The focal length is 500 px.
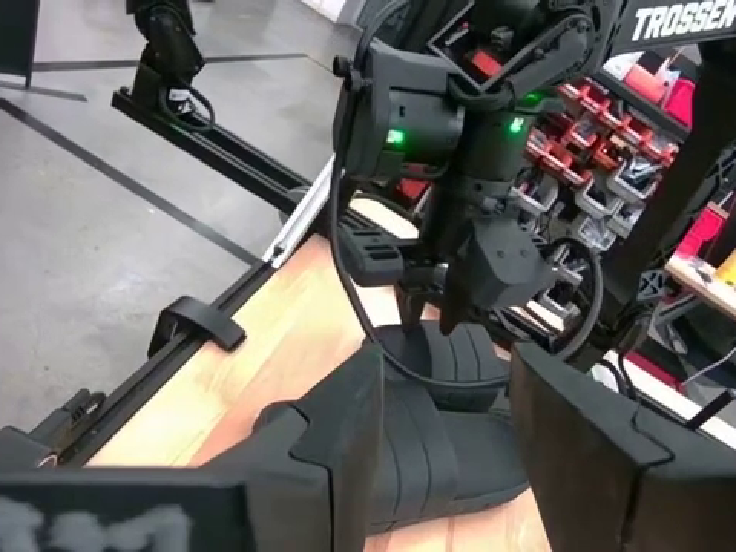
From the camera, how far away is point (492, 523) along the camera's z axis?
0.38 m

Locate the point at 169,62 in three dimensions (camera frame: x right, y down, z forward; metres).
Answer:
(-0.219, -0.237, 0.560)

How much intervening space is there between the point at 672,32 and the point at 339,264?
0.892 ft

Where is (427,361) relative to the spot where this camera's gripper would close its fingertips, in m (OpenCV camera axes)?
(0.034, 0.054, 0.313)

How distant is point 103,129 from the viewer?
7.001 feet

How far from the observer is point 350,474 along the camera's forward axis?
0.07m

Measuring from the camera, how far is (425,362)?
0.42m

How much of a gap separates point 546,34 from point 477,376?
0.27m

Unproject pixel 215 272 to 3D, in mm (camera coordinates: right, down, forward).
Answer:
(-530, -13, 1762)

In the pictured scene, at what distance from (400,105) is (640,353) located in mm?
2531

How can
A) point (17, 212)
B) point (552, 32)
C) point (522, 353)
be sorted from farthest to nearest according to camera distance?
point (17, 212)
point (552, 32)
point (522, 353)

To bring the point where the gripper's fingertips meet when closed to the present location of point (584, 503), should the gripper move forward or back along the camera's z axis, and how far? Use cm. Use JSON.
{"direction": "back", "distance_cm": 3.9}

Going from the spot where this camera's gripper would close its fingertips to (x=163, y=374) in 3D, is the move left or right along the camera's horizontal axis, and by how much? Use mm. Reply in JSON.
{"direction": "left", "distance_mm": 157}

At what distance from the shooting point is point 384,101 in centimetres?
27.8

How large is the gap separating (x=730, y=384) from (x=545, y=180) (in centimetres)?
162.2

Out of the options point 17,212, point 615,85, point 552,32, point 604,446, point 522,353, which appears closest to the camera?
point 604,446

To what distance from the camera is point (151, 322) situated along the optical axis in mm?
1451

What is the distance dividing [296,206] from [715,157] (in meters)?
0.42

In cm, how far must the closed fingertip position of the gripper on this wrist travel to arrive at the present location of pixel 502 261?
22.6

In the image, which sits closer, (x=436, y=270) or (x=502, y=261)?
(x=502, y=261)

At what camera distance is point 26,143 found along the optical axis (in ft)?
5.97

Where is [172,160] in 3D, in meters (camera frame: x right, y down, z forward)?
(-0.848, -0.504, 2.204)

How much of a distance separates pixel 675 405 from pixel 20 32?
8.026 feet

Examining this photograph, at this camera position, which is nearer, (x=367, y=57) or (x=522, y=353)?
(x=522, y=353)

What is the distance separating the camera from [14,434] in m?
0.22

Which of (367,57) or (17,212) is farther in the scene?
(17,212)

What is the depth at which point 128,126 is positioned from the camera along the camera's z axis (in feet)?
7.35
